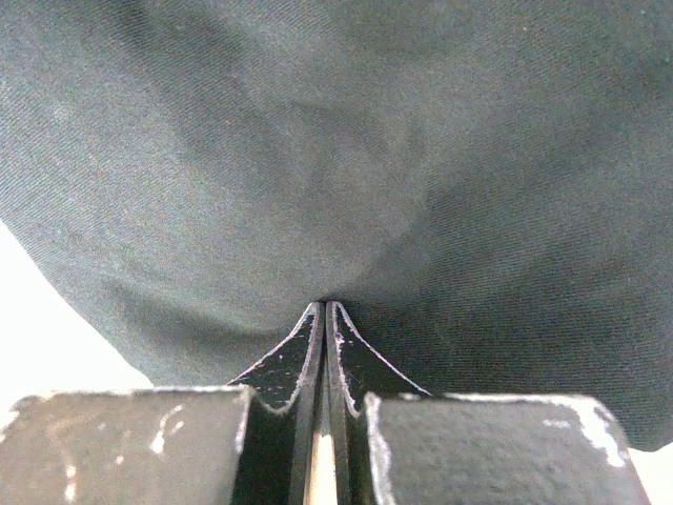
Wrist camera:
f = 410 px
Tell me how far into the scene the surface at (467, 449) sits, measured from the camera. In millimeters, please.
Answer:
31 millimeters
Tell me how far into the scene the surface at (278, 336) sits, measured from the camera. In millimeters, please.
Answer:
145 millimeters
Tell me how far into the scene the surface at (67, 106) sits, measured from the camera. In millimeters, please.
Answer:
106 millimeters
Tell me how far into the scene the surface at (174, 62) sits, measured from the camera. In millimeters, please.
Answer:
102 millimeters
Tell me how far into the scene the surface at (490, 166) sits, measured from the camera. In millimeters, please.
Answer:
108 millimeters
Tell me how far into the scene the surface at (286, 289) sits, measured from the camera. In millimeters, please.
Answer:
133 millimeters
